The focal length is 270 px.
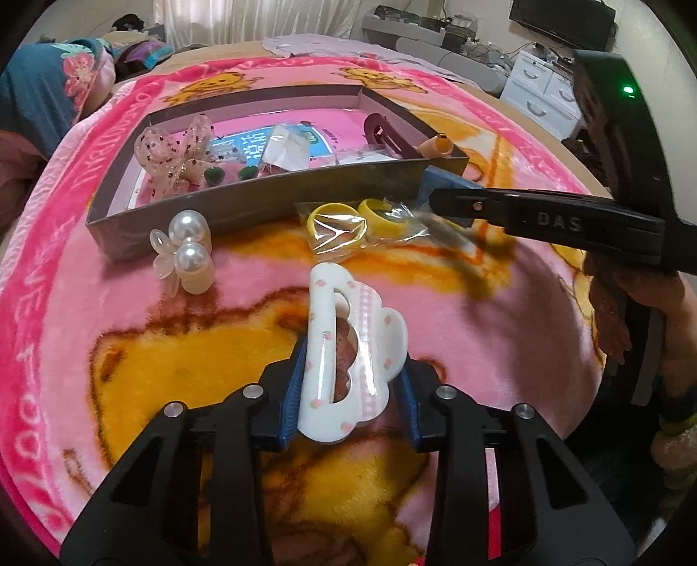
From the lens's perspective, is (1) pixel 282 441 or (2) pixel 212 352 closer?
(1) pixel 282 441

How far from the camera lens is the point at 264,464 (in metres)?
0.089

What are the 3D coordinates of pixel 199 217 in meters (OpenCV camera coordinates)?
(-0.082, -0.034, 0.131)

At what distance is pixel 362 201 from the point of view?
18.0cm

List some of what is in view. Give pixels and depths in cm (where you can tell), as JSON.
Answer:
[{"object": "white cloud-shaped plastic hair clip", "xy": [349, 357]}, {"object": "clear bag", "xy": [362, 224]}, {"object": "pink-and-orange bear-patterned blanket", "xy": [501, 331], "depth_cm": 14.4}]

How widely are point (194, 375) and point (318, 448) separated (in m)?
0.066

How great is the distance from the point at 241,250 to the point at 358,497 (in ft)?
0.491

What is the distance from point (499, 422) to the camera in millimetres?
66

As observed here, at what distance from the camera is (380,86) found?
0.447m

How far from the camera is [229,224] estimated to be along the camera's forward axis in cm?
15.9

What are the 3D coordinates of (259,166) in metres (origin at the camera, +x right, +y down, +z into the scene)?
(-0.068, -0.086, 0.187)

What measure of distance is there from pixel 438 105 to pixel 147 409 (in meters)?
0.596

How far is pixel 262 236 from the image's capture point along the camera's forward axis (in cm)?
16.5

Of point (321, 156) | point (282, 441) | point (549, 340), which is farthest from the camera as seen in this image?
point (321, 156)

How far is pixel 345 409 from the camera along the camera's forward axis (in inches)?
3.29

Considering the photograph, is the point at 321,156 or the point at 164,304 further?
the point at 321,156

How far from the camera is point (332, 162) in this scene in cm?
21.2

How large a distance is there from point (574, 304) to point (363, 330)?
0.681ft
